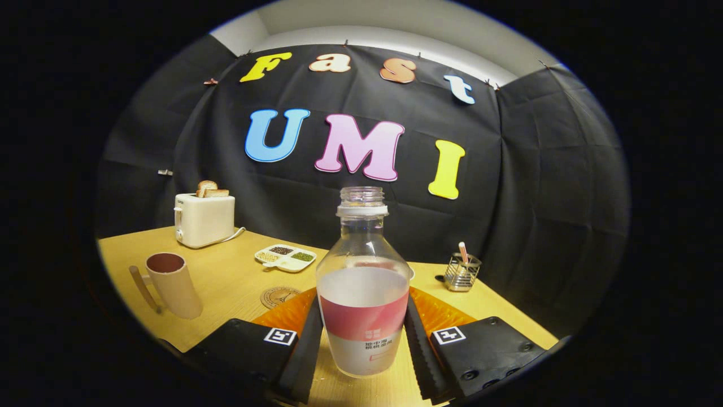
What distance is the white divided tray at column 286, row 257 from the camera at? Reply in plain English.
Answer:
The camera sees the white divided tray at column 286, row 257 at a depth of 43.1 cm.
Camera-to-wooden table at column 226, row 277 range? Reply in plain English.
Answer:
In camera coordinates, the wooden table at column 226, row 277 has a depth of 28.1 cm.
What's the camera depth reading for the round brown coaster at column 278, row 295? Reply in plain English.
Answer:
The round brown coaster at column 278, row 295 is at a depth of 26.2 cm.
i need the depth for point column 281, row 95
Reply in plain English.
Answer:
The distance from the camera to point column 281, row 95 is 69.2 cm.
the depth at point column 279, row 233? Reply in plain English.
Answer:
Looking through the camera, point column 279, row 233 is about 73.5 cm away.
